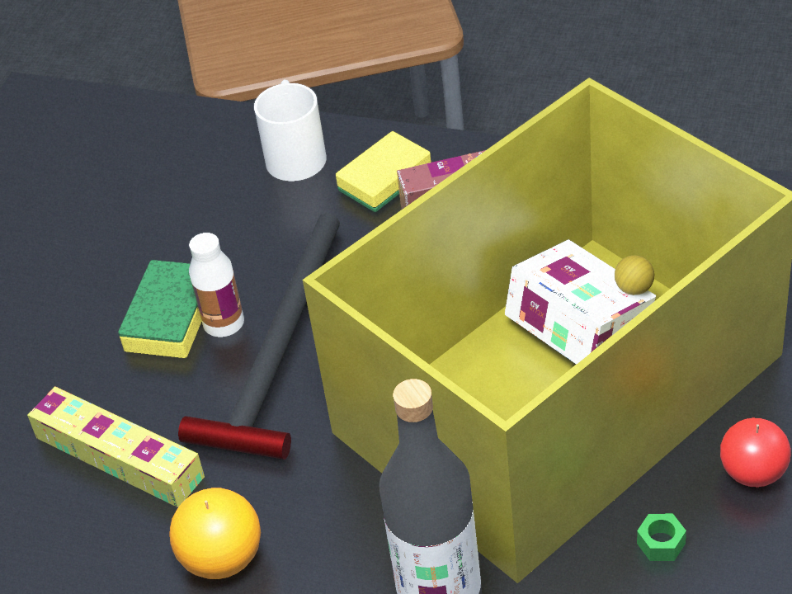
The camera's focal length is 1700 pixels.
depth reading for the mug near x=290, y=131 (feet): 6.3
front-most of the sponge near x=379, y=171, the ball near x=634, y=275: ball
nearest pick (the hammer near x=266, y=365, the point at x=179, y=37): hammer near x=266, y=365
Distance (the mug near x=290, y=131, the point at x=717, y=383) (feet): 1.9
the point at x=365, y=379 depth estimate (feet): 5.1
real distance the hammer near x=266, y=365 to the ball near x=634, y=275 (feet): 1.3
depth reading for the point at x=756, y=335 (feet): 5.4
